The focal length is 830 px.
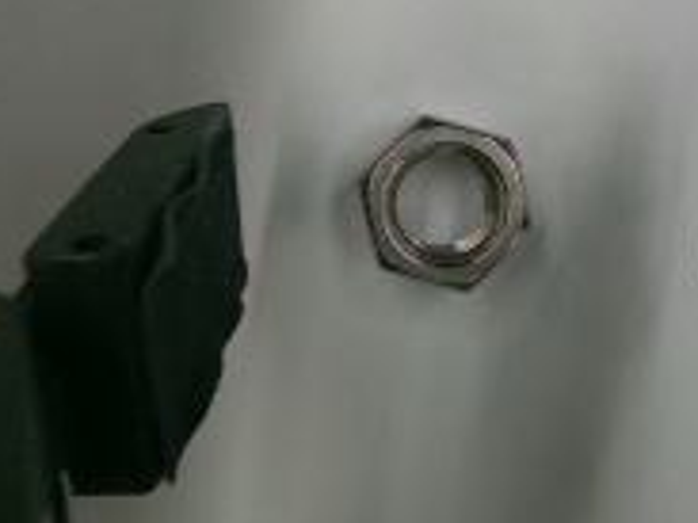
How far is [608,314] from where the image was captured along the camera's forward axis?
0.124 m

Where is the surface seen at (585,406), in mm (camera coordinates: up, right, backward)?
(-22, 36, -126)

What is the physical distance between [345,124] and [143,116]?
29mm

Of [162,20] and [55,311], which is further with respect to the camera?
[162,20]

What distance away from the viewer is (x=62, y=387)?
0.076 m

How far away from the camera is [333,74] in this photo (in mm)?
119

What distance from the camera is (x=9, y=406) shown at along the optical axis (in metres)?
0.065

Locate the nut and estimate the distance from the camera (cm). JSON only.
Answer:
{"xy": [444, 200], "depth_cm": 12.1}

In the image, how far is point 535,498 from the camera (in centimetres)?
12.9

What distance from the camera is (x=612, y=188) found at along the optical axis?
12.0 centimetres

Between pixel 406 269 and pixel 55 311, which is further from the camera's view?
pixel 406 269

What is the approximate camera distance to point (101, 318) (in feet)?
0.240

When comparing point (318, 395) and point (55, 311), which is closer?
point (55, 311)

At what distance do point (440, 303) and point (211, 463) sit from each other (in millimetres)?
42

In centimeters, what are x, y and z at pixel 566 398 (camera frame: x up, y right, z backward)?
(-2.1, 3.3, -12.6)

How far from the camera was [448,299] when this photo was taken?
124 mm

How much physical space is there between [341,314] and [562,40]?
0.052 meters
